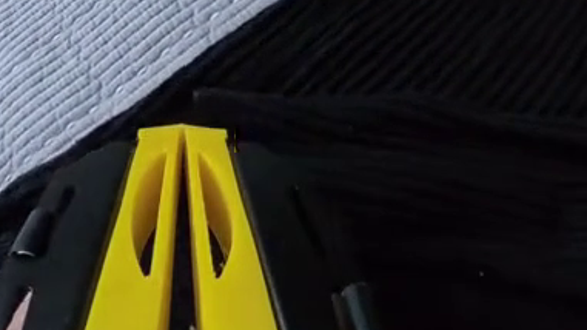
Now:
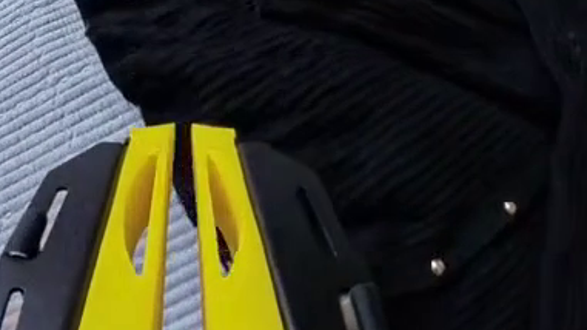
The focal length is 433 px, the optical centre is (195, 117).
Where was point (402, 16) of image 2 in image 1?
[399, 208]
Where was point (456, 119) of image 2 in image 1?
out of view
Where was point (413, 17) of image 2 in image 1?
[418, 206]
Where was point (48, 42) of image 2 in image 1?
out of view
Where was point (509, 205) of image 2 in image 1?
out of view
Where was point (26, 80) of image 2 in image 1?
out of view
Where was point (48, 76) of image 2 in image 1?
out of view
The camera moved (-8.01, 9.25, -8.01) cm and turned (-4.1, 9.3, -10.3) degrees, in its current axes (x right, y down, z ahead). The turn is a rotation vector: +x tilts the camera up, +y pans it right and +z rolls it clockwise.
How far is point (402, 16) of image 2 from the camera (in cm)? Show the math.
Same point in image 1: (399, 208)
Lens distortion: too large to triangulate
Depth: about 23.7 cm
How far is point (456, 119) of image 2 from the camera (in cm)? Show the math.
Same point in image 1: out of view, so can't triangulate
Depth: about 21.6 cm
